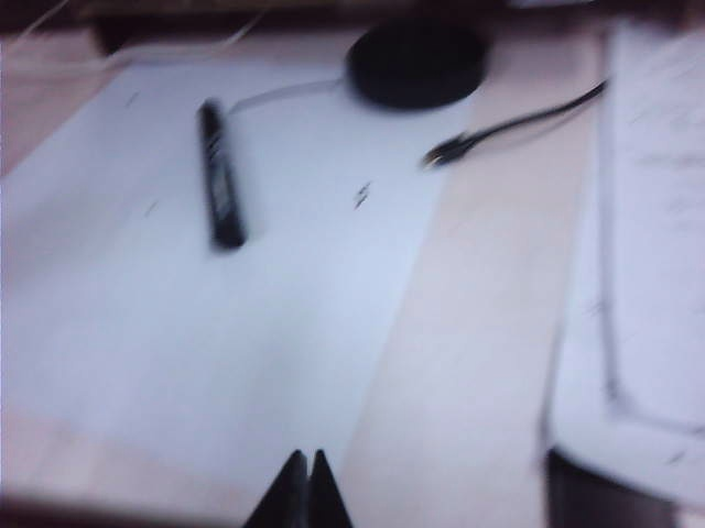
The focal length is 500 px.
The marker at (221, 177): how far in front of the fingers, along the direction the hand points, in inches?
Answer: Around 8.3 in forward.
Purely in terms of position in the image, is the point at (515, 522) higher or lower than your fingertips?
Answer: The point at (515, 522) is lower in the image.
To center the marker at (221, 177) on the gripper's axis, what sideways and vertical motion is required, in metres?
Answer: The sideways and vertical offset from the gripper's axis to the marker at (221, 177) is 0.075 m to the left and 0.028 m down.
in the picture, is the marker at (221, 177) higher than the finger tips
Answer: Yes.
